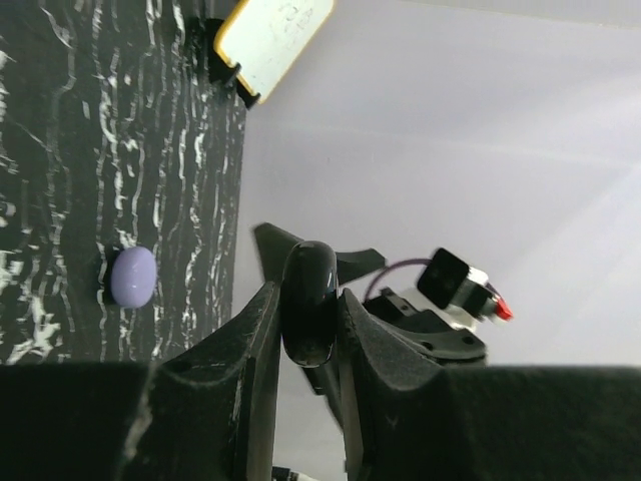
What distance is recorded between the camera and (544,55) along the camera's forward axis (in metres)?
0.696

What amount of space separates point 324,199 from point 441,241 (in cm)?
23.3

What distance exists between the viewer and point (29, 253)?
0.693ft

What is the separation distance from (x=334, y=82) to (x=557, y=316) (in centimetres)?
60.5

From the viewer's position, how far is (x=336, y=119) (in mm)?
724

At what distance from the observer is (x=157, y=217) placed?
37.3 cm

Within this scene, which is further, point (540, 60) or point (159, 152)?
point (540, 60)

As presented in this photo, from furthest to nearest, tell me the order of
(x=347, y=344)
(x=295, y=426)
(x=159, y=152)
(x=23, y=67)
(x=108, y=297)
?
(x=295, y=426), (x=159, y=152), (x=108, y=297), (x=23, y=67), (x=347, y=344)

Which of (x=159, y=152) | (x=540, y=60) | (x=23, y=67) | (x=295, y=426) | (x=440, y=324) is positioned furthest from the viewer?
(x=295, y=426)

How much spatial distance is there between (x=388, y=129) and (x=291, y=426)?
0.617 m

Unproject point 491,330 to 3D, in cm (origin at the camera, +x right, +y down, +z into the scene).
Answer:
(33.9, 16.6, 74.4)

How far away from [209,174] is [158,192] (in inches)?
6.22

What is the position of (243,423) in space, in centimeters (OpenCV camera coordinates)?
(-1.2, 3.1, 6.8)

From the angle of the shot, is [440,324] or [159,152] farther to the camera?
[159,152]

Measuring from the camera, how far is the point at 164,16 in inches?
13.51

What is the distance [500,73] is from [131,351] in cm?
73.4

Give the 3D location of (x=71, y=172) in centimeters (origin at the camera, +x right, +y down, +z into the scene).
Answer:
(-14.9, -4.3, 23.9)

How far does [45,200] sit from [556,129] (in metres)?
0.787

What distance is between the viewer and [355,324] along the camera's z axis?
10.4cm

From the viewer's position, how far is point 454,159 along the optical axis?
2.365 feet

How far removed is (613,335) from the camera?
2.401 ft

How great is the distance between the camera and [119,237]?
30.5 cm
